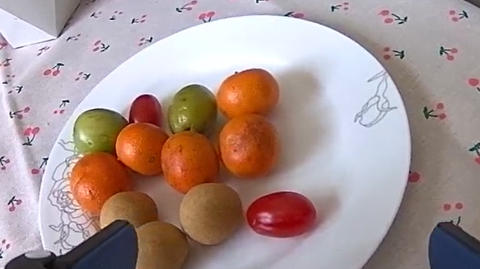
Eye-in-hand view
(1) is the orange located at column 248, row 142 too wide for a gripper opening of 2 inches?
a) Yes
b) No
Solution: b
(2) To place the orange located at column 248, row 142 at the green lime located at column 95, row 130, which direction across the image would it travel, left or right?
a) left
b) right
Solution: a
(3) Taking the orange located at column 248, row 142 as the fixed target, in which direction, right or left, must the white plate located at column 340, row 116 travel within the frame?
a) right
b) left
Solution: b
